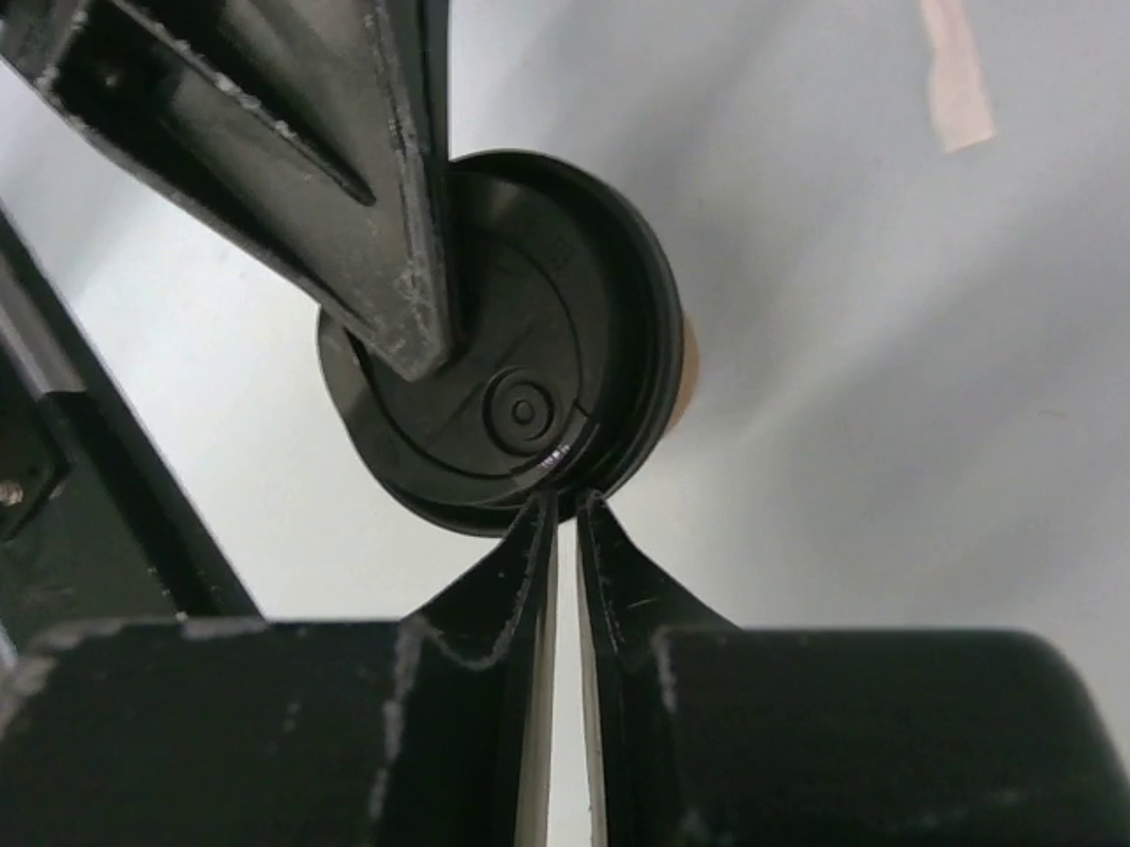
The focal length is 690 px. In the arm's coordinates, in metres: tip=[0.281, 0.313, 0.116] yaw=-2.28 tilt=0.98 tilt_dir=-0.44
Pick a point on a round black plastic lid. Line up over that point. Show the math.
Round black plastic lid: pixel (555, 392)
Going straight down, the gripper lands at: (676, 487)
Offset right in the image ≈ 0.000 m
Offset up in the image ≈ 0.023 m
Image right, in the arm's axes = (cos(yaw), sin(yaw)) = (cos(-2.28), sin(-2.28)) = (-0.651, -0.759)
Image up, in the arm's axes = (-sin(yaw), cos(yaw)) = (0.759, -0.651)
Move = offset right * image right + offset up * image up = 0.000 * (-0.651, -0.759) + 0.023 * (0.759, -0.651) = (0.017, -0.015) m
New position = tip + move = (0.281, 0.313) + (0.017, -0.015) = (0.298, 0.298) m
Distance to move = sqrt(0.017^2 + (-0.015)^2) = 0.023 m
Lined up before moving (within 0.02 m)? 0.023 >= 0.02, so no
